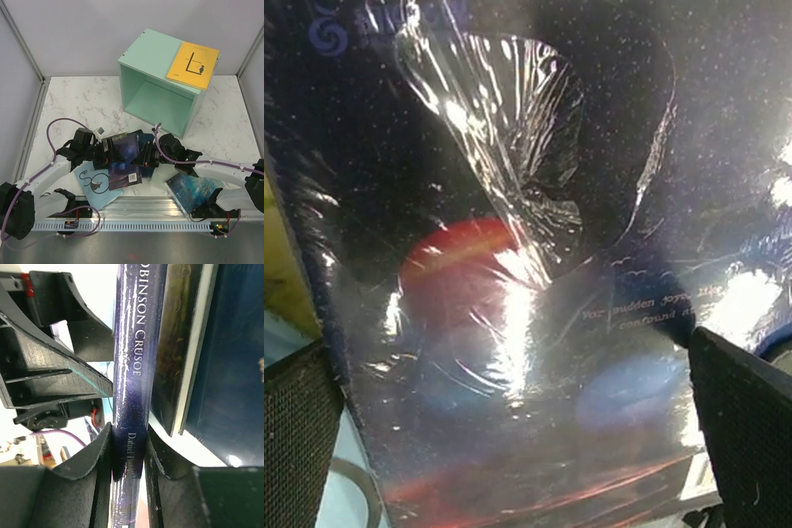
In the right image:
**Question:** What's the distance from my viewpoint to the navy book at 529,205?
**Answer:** 10.7 cm

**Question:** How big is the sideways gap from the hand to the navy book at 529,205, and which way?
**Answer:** 0.3 cm to the right

